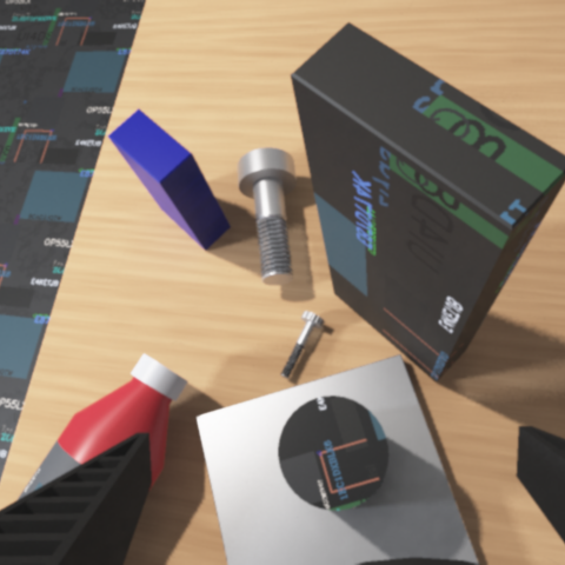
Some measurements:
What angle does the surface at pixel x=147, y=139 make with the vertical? ~90°
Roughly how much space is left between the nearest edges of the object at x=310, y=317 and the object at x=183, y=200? ~8.1 cm
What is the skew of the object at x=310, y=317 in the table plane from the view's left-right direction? ~63°
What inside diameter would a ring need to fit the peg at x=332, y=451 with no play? ~4.8 cm
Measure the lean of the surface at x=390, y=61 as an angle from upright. ~90°
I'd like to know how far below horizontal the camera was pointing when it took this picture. ~67°
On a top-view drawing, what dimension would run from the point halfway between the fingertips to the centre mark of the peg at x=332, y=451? ~1.1 cm
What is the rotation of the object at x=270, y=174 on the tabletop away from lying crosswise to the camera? ~84°
